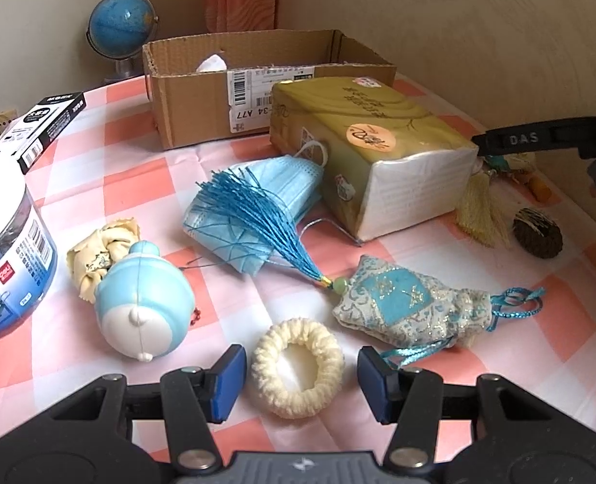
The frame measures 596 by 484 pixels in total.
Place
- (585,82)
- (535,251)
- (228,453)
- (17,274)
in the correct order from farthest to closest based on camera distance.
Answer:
(585,82), (535,251), (17,274), (228,453)

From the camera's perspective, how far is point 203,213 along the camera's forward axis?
7.92 inches

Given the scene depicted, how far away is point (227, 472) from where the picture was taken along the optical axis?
5.4 cm

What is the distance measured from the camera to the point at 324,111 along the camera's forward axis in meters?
0.22

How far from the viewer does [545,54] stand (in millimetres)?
278

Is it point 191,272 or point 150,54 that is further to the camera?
point 150,54

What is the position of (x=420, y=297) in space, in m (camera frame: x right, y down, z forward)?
(0.061, 0.027, 0.170)

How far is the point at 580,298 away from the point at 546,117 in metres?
0.22

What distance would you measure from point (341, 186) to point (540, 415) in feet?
0.56

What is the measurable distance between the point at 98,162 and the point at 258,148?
145 millimetres

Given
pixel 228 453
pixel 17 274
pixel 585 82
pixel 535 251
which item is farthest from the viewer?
pixel 585 82

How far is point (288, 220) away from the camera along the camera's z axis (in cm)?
19.6

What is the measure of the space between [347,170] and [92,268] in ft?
0.50

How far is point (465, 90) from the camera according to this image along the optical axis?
0.40m

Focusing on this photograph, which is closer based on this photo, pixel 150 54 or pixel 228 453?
pixel 228 453

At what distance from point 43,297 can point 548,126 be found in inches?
13.06

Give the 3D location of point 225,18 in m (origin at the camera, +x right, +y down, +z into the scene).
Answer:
(-0.178, -0.552, 0.750)

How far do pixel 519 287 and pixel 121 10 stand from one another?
1.09m

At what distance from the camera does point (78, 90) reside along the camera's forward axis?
1.00m

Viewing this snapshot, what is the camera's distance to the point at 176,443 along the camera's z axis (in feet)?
0.20

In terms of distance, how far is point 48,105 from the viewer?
1.105 ft

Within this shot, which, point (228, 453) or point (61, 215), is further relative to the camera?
point (61, 215)

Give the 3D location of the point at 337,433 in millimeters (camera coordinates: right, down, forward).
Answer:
(17, 81, 137)
